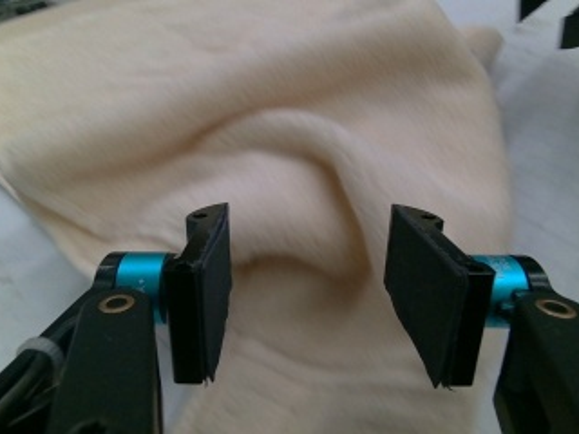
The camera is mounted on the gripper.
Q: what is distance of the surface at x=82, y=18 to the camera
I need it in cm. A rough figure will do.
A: 33 cm.
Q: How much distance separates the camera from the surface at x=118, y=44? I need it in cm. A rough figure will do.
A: 31 cm.
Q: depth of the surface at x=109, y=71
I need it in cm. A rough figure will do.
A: 28 cm.
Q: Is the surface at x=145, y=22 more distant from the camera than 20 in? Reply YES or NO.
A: NO.
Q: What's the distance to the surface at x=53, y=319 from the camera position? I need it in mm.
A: 162 mm.
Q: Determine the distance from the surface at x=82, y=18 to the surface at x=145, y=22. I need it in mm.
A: 56 mm.
